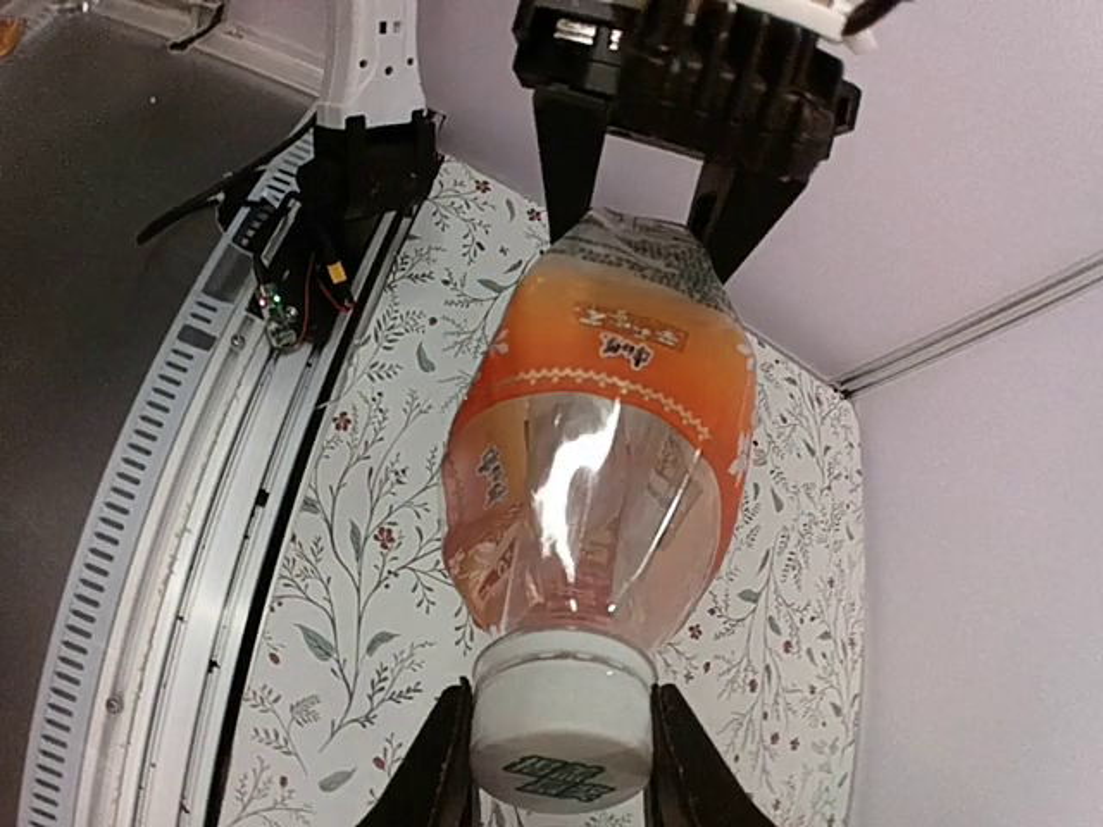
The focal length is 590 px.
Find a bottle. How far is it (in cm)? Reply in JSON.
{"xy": [598, 440], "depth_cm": 10.6}
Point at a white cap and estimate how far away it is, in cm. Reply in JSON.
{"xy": [560, 731], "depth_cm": 7.3}
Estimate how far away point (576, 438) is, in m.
0.106
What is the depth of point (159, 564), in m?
0.319
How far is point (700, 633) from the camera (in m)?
0.535
